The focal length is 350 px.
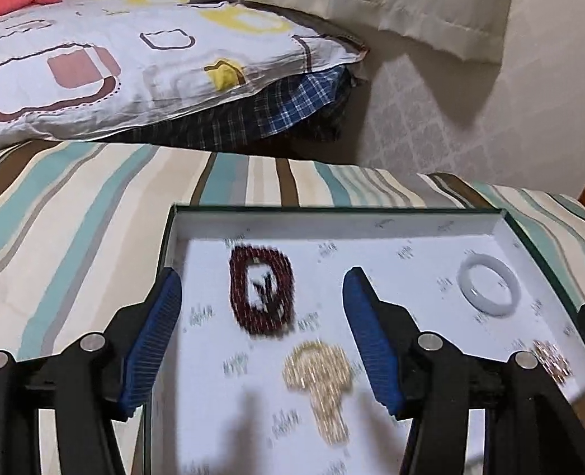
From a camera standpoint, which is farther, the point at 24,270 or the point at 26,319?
the point at 24,270

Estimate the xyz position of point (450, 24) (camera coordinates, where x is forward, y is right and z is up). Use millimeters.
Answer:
(594, 363, 451)

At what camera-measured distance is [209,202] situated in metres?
0.299

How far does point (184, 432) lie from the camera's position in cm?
16.2

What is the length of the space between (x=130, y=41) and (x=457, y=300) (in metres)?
0.717

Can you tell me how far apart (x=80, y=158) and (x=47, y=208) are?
10.1 cm

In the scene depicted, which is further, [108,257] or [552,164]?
[552,164]

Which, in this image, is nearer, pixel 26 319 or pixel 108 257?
pixel 26 319

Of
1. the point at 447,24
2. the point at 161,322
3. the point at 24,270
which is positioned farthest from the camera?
the point at 447,24

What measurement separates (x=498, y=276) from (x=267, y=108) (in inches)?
23.79

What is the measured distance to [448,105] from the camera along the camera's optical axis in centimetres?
78.6

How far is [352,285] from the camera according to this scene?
11.4cm

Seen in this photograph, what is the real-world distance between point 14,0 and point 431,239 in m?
2.074

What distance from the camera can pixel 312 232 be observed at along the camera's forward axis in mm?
285

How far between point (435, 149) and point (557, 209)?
48.3cm

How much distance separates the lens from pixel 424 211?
0.982 feet

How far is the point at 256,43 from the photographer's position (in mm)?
677

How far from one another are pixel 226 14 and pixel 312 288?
863mm

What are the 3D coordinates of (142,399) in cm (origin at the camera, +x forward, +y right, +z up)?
(7.2, -3.5, -4.1)

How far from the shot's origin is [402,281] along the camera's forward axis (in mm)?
273

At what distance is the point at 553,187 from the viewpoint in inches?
27.13

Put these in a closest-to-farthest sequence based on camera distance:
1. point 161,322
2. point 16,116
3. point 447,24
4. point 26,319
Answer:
point 161,322 → point 26,319 → point 16,116 → point 447,24

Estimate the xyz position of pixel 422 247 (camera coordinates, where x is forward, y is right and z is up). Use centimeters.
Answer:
(30.6, 12.1, -1.2)
